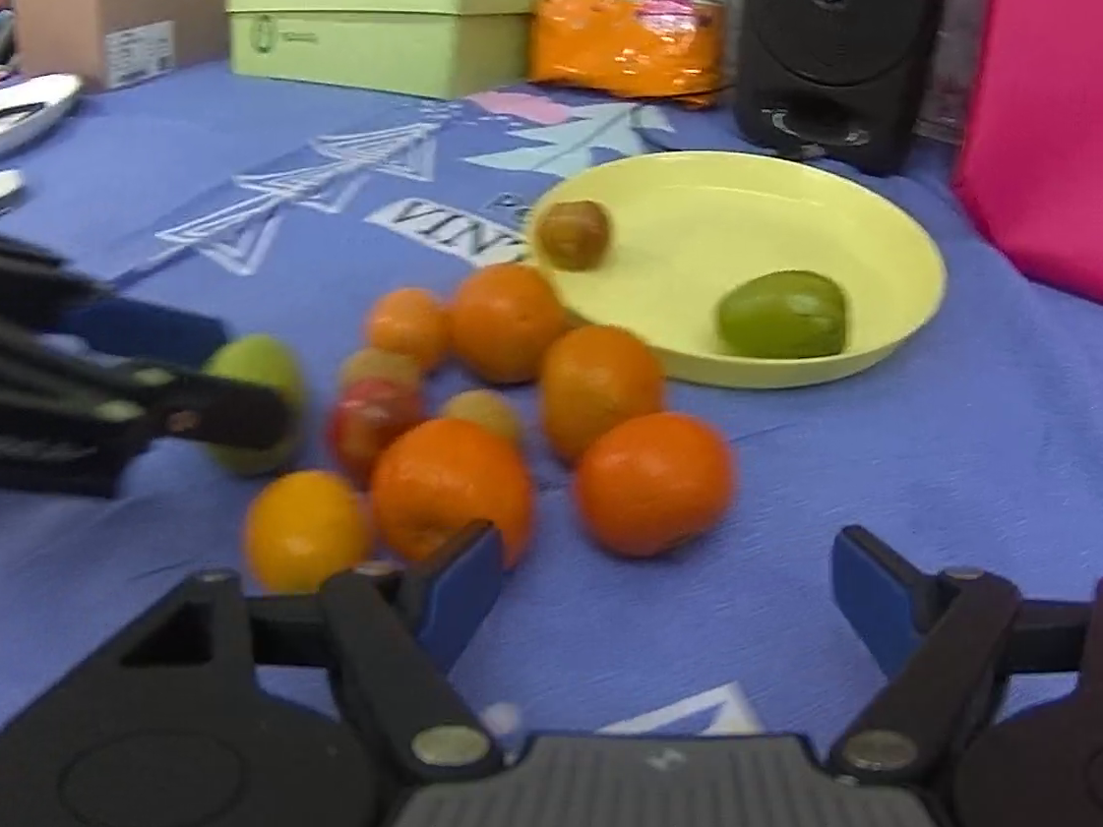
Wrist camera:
Of the two, the yellow plate and the orange near [653, 483], the one nearest the camera is the orange.
Judging from the image, the green fruit near [779, 315] is about 4.6 cm long.
In reality, the orange near [653, 483] is 4.2 cm wide.
The width of the green fruit near [779, 315] is 3.1 cm.
The depth of the cardboard box near [128, 26] is 51.4 cm.
